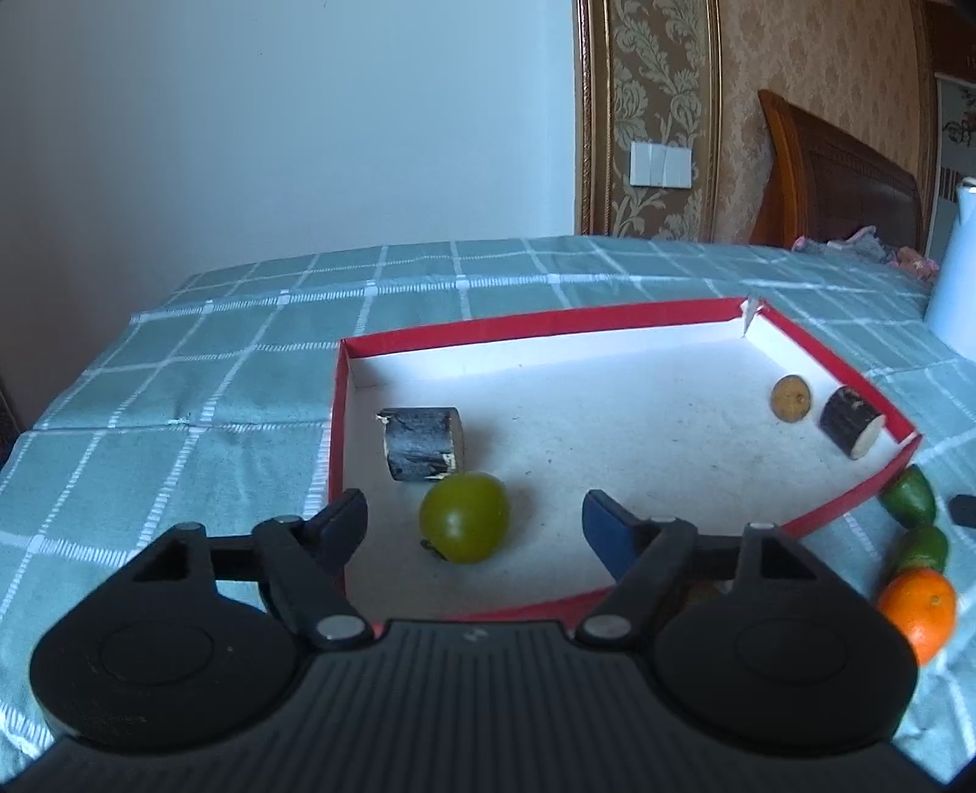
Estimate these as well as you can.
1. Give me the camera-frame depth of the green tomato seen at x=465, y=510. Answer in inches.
approx. 6.3 inches
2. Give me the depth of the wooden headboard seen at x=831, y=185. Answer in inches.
approx. 38.1 inches
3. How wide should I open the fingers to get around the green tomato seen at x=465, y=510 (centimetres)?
approx. 3.3 centimetres
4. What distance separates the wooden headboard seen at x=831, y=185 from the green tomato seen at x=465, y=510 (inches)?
approx. 59.6 inches
